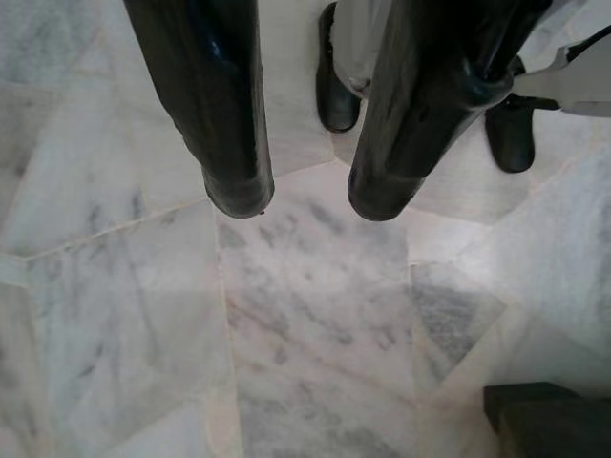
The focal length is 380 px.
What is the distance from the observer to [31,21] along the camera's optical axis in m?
0.592

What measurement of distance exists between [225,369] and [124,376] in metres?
0.178

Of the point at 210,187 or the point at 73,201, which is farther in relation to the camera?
the point at 73,201

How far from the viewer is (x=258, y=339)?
65.7 centimetres

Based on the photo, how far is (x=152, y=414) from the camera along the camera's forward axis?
663 mm

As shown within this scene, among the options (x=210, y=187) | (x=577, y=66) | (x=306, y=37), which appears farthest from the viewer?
(x=306, y=37)

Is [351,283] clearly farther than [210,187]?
Yes

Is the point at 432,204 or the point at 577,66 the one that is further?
the point at 432,204

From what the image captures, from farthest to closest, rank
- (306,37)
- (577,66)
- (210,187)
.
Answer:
1. (306,37)
2. (577,66)
3. (210,187)

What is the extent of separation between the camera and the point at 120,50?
0.601 metres

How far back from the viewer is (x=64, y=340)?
2.134ft

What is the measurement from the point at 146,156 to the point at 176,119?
615 mm

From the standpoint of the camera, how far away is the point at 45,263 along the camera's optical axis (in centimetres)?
63.7

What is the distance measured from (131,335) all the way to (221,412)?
0.210 meters

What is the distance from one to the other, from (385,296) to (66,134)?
597mm

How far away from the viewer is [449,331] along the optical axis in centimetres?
66.5

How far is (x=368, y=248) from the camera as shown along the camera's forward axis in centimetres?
64.6

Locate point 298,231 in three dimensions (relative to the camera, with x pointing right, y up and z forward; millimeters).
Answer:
(-16, -8, 640)

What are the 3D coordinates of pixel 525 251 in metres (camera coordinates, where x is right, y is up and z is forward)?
(0.380, -0.043, 0.655)

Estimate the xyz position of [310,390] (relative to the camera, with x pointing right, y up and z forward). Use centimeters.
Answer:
(0.5, -29.0, 66.8)

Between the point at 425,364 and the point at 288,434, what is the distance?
10.83 inches

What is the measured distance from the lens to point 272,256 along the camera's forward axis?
643 mm

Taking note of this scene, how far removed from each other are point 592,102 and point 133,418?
82.1 centimetres
